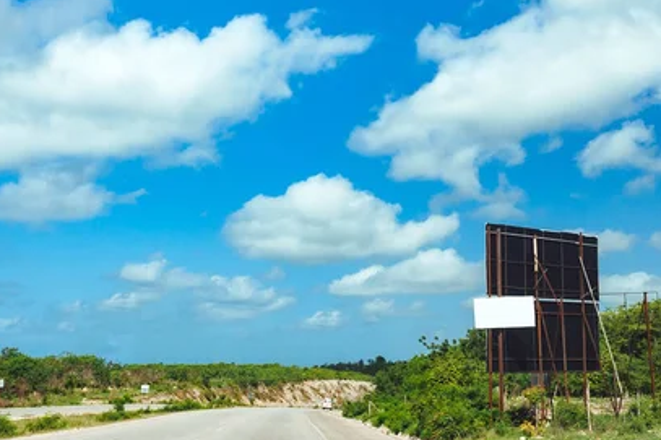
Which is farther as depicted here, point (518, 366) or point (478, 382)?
point (478, 382)

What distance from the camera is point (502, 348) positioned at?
1176 inches

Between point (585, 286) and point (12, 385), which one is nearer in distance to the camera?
point (585, 286)

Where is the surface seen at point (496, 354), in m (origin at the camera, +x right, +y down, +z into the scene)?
(6.38, 5.17, 29.95)

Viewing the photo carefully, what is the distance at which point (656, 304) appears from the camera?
3000 inches

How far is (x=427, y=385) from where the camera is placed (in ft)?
138

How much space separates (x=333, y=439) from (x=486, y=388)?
7455mm

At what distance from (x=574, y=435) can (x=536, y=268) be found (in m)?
8.83

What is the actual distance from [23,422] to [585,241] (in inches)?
1186

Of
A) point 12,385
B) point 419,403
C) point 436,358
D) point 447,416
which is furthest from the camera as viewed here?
point 12,385

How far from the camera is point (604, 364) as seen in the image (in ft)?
178

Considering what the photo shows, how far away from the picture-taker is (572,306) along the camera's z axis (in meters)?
32.3

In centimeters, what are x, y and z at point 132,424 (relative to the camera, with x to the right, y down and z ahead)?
(-1112, 1147, 4448)

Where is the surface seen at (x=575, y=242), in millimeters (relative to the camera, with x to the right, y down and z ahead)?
(10301, 951, 32380)

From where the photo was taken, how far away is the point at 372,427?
46824 mm

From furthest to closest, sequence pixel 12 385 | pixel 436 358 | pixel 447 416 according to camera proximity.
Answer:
pixel 12 385 → pixel 436 358 → pixel 447 416

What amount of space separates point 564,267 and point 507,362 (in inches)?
196

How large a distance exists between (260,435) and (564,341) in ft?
42.9

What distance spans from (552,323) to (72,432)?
21.5 meters

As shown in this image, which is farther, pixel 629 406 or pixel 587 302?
pixel 629 406

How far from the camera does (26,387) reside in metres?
79.9

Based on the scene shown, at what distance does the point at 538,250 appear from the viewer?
102 feet

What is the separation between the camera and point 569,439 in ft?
72.7
